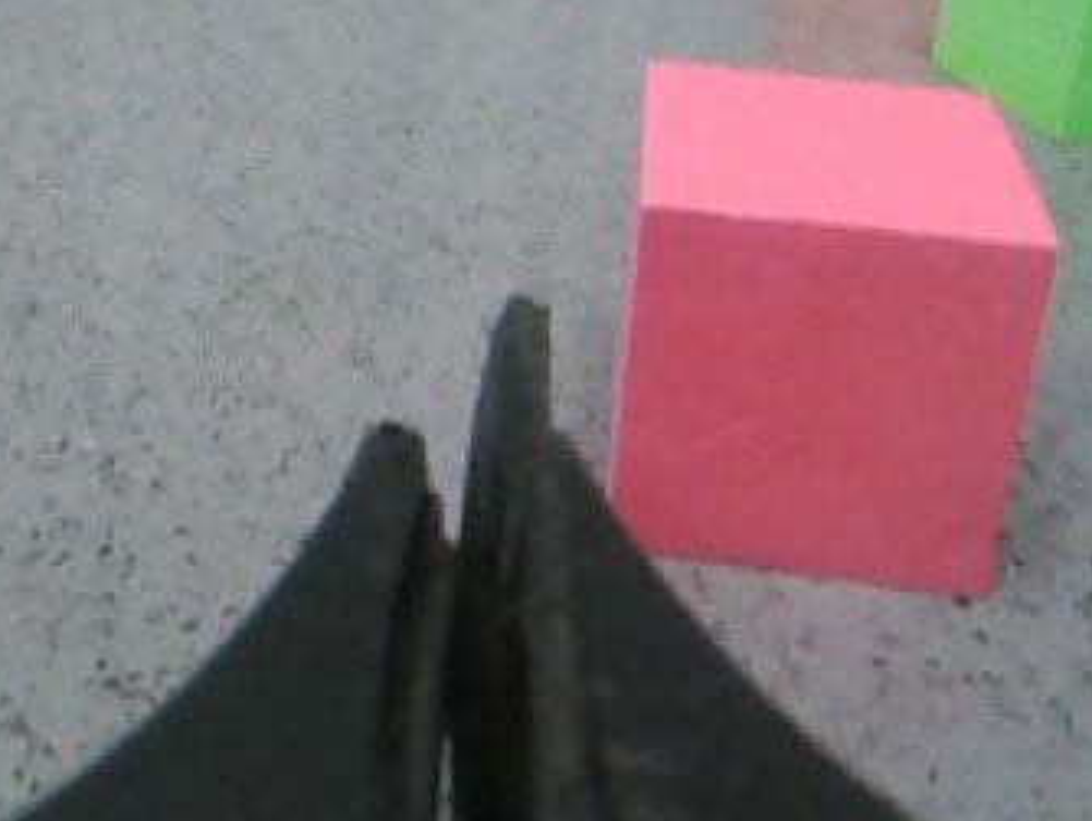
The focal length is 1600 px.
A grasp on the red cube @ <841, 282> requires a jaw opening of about 6 cm.
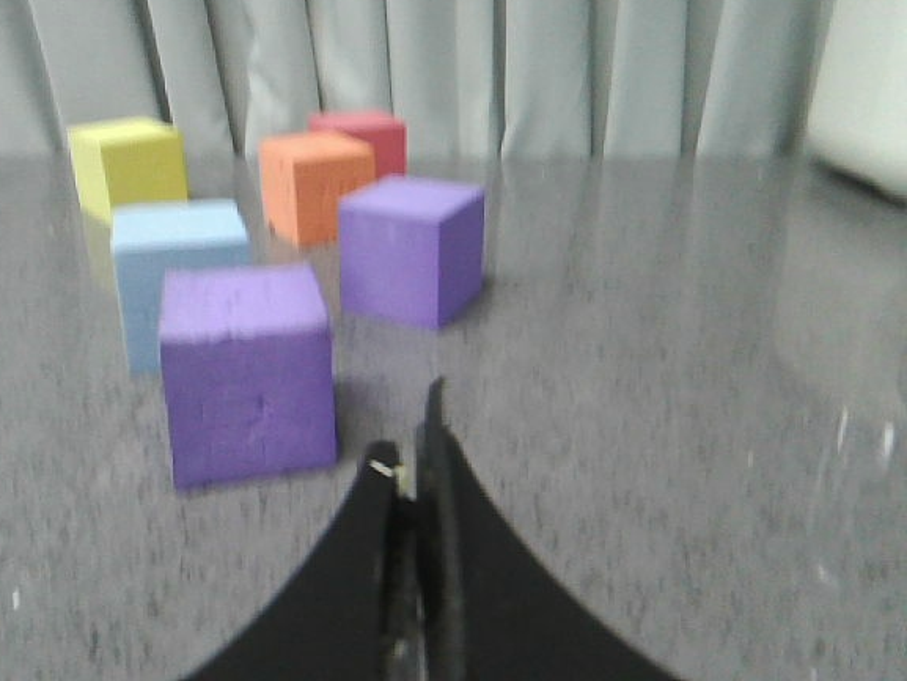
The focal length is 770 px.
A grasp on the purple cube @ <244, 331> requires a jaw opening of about 6 cm.
